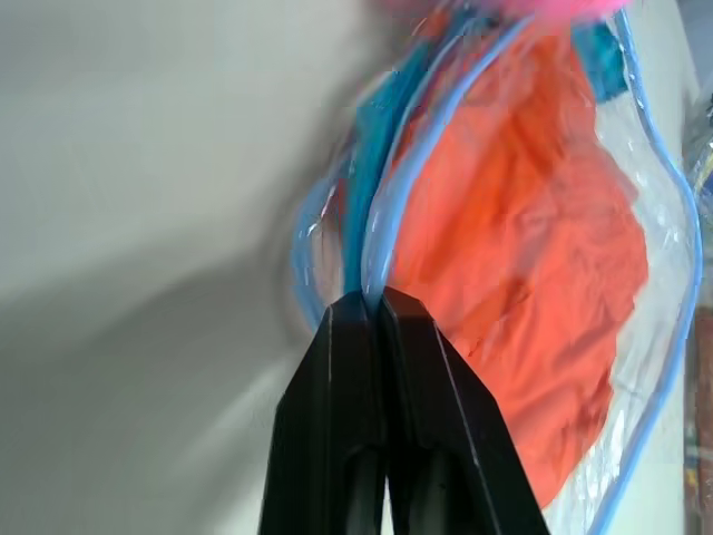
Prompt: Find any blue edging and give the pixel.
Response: (390, 188)

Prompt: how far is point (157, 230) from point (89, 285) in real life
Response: approximately 0.7 in

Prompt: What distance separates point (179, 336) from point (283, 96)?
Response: approximately 2.8 in

